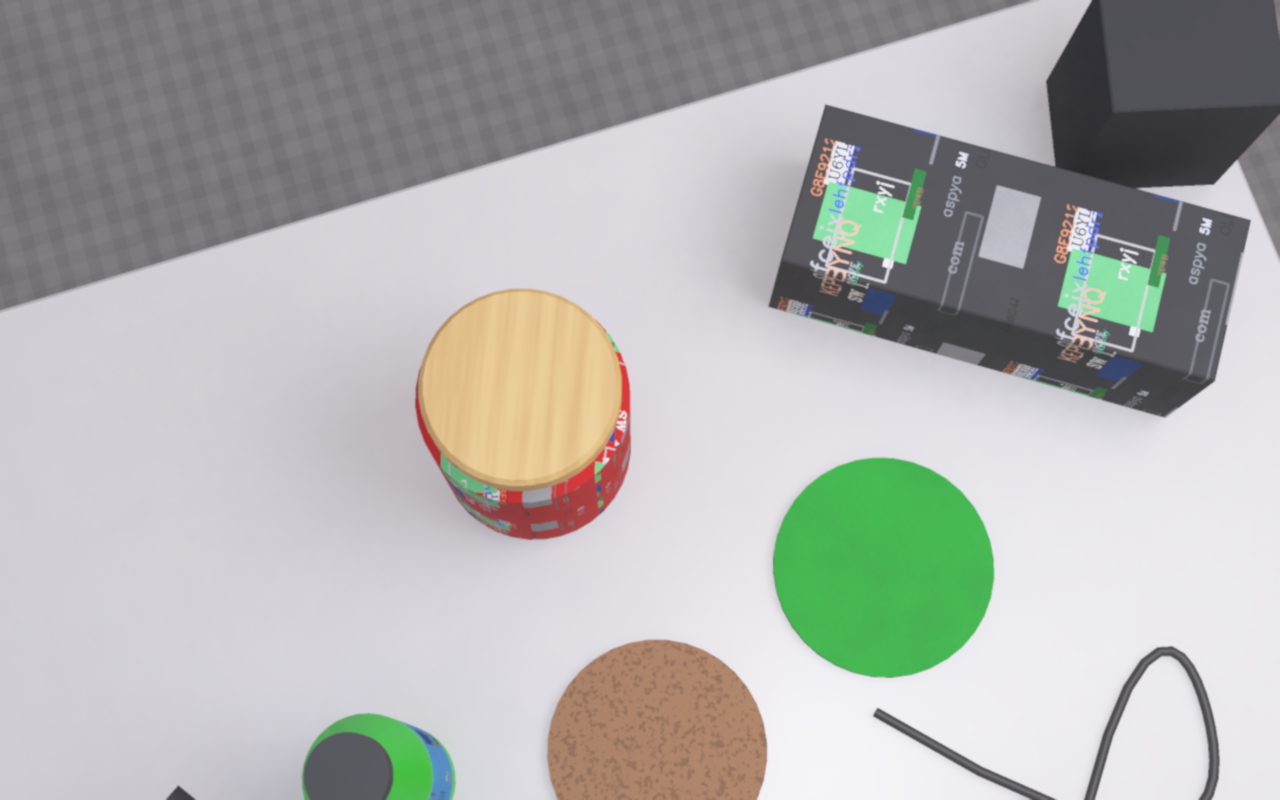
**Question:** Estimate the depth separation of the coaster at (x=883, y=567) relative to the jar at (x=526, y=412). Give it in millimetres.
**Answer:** Close to 107 mm.

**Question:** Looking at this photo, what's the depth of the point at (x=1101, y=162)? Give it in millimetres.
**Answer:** About 791 mm from the camera.

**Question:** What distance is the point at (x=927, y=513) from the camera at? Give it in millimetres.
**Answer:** Looks like 789 mm.

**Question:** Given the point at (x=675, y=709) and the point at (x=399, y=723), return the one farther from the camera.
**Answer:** Farther: the point at (x=675, y=709)

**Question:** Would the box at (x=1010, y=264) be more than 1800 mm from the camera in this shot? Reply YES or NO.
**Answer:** NO.

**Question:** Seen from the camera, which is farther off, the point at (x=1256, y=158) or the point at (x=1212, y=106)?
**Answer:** The point at (x=1256, y=158) is further away.

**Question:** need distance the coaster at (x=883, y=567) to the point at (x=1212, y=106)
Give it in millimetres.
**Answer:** Best guess: 240 mm.

